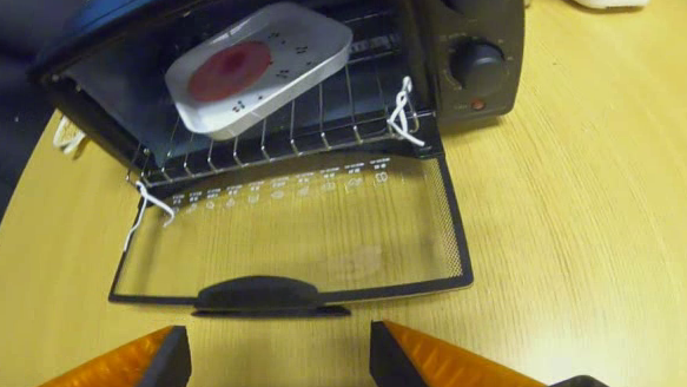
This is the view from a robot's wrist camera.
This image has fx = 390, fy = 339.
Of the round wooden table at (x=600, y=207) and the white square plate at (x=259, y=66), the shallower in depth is the round wooden table.
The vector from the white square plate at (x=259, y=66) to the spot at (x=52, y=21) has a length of 63.7 centimeters.
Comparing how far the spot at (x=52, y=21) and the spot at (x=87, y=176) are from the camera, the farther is the spot at (x=52, y=21).
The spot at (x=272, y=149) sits 27.9 centimeters from the camera.
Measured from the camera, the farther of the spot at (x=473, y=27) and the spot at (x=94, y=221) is the spot at (x=94, y=221).
